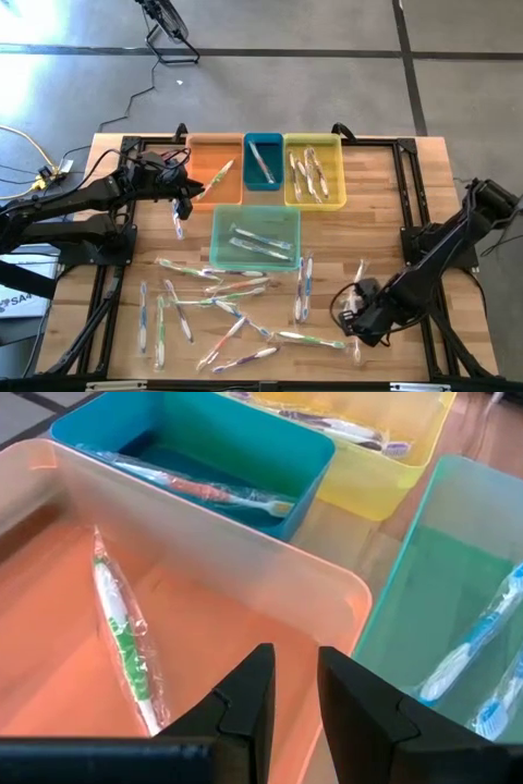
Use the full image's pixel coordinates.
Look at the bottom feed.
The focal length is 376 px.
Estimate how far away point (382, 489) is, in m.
0.325
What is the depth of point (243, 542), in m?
0.243
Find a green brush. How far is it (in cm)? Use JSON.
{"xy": [127, 649], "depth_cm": 24.2}
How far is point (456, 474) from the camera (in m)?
0.317
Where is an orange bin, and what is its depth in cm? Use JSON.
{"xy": [7, 566], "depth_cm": 27.4}
